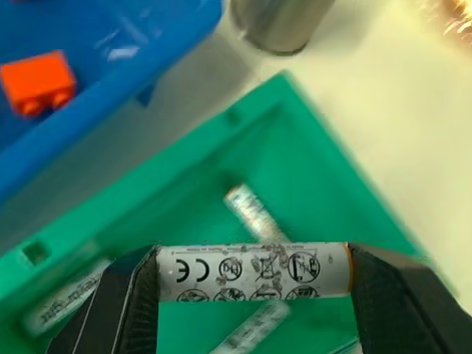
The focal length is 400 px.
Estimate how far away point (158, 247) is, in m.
0.098
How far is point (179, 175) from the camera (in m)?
0.158
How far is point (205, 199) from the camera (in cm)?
21.8
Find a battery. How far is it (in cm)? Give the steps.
Location: (251, 272)
Edges: (159, 274), (351, 269)
Span in the image = √((351 - 159)² + (274 - 269)²) = 192 px
Actual span ≈ 4.8 cm
Distance from the camera = focal length × actual span / span in the image = 400 × 4.8 / 192 = 10.0 cm
